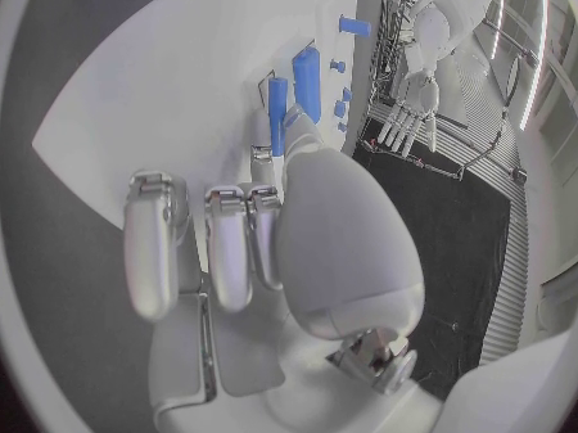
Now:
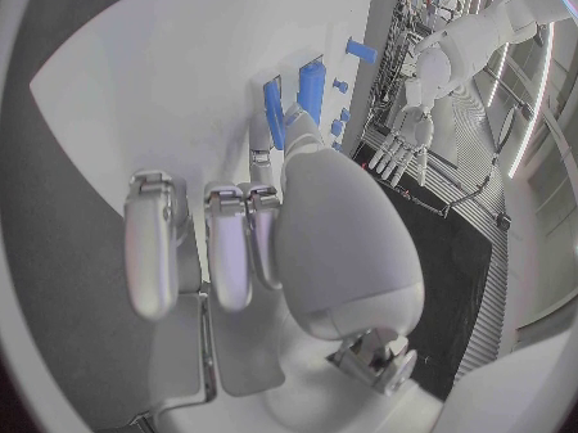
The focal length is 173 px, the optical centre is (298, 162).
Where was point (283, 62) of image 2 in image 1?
[275, 56]
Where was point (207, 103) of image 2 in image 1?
[205, 114]
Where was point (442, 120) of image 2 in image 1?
[447, 80]
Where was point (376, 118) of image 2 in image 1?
[381, 91]
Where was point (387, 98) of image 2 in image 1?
[388, 68]
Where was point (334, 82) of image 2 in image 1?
[331, 64]
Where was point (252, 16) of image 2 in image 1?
[236, 18]
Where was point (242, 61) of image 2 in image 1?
[233, 65]
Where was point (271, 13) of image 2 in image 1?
[255, 10]
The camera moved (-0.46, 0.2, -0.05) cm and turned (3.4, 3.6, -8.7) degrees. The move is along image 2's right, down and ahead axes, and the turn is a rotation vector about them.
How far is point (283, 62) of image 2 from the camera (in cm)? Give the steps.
Same point in image 1: (275, 56)
Lens distortion: too large to triangulate
Depth by eye ≈ 14.0 cm
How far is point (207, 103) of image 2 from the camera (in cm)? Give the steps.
Same point in image 1: (205, 114)
Lens distortion: too large to triangulate
Depth by eye ≈ 9.8 cm
